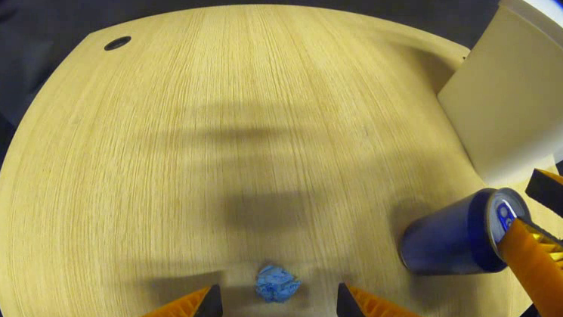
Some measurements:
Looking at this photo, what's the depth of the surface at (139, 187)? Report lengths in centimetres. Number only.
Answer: 18.4
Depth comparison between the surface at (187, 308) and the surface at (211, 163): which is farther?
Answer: surface at (211, 163)
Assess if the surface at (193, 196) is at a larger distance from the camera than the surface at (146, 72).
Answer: no
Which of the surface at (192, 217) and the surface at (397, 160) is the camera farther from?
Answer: surface at (397, 160)
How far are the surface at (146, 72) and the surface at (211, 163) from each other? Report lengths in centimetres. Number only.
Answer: 17.6
